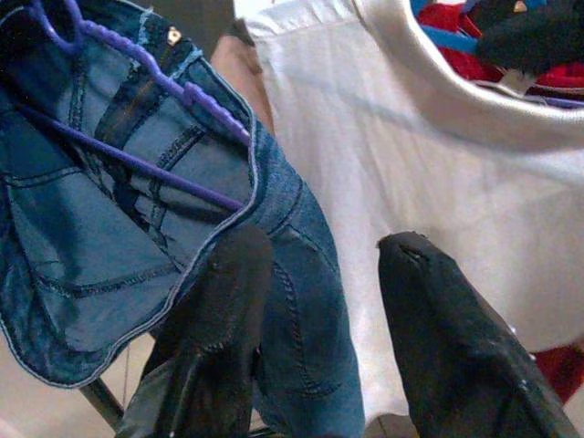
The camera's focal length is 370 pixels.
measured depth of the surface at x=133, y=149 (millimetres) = 192
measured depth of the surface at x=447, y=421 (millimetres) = 66
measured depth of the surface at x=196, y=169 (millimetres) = 180
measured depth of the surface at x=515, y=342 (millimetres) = 62
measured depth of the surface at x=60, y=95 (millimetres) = 197
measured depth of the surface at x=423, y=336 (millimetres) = 73
